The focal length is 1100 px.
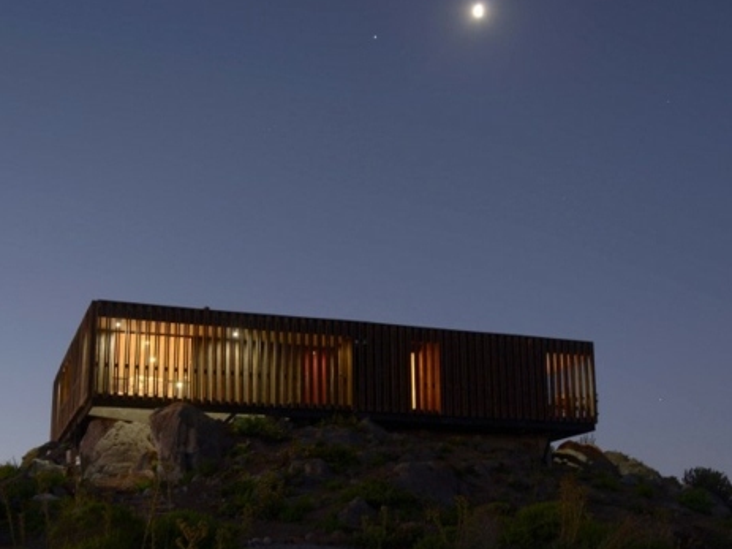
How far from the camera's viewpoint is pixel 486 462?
2431 cm

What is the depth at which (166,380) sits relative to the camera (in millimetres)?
26663

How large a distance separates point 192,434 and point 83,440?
5545 mm

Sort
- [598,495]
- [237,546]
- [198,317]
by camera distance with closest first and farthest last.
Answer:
[237,546] < [598,495] < [198,317]

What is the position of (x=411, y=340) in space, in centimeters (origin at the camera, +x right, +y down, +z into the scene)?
(126, 183, 3021)

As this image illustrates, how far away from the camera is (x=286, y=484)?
20.6m

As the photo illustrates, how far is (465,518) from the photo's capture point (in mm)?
13408

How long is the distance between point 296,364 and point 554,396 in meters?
7.79

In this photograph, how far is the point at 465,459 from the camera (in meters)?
24.7

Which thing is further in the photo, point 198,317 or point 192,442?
point 198,317

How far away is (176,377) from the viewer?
88.1 feet

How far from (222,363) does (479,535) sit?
15.9 meters

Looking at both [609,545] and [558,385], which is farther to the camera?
[558,385]

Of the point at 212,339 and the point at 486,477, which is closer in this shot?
the point at 486,477

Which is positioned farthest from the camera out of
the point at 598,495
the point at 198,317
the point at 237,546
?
the point at 198,317

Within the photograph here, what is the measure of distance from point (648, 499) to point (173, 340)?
11777mm

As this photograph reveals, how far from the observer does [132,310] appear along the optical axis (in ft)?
87.5

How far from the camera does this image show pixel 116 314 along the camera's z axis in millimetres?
26400

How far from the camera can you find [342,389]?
2878 cm

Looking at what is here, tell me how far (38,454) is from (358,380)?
29.3ft

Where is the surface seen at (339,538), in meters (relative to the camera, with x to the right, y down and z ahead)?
(-0.38, 3.78, 15.67)

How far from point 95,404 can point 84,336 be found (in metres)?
2.10

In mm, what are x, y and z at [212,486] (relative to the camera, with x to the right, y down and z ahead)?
(-3009, 4160, 21400)
